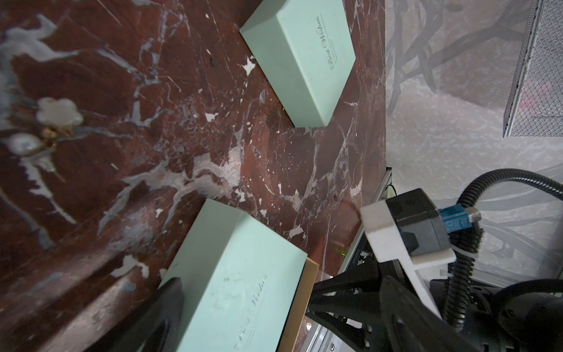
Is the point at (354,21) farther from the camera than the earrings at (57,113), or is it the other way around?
point at (354,21)
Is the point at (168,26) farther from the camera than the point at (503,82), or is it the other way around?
point at (503,82)
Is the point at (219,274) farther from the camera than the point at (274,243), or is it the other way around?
point at (274,243)
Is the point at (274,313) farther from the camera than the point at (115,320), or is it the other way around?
point at (274,313)
